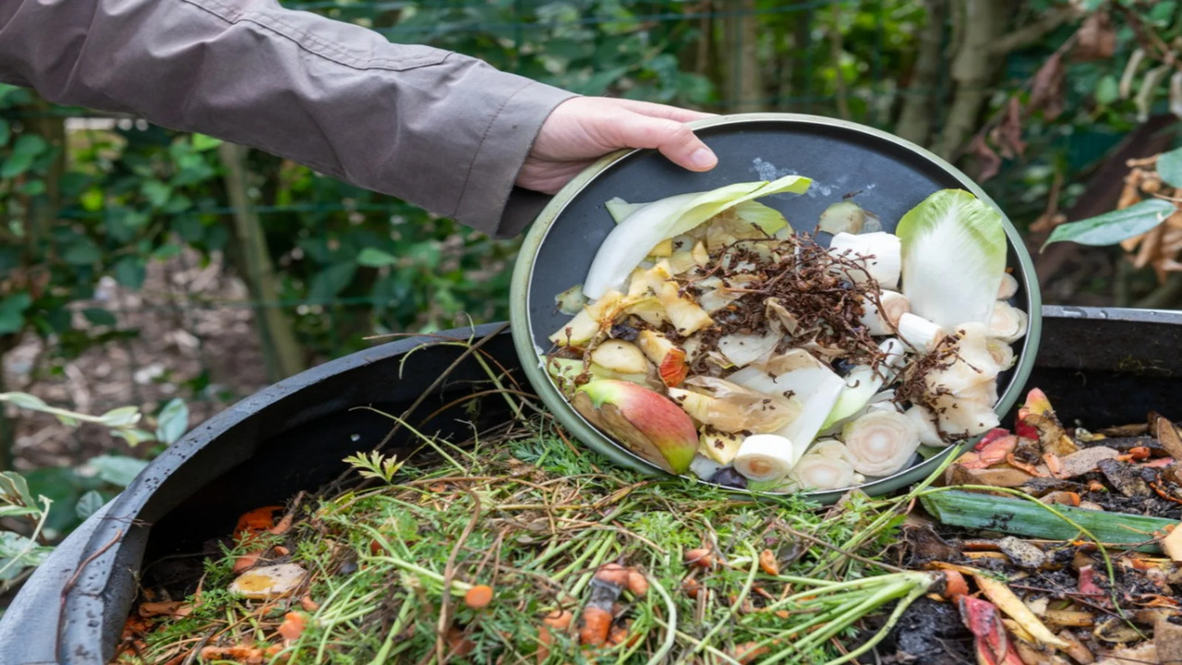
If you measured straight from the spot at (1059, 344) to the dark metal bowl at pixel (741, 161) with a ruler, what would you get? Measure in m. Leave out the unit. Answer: 0.213
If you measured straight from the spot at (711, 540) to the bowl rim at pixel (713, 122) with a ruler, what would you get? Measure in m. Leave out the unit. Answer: 0.224
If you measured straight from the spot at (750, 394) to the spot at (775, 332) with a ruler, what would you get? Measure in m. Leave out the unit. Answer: 0.036
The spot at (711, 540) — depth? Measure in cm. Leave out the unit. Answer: 66.0
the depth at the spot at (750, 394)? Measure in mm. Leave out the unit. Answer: 723
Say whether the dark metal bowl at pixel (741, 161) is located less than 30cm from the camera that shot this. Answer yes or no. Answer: no
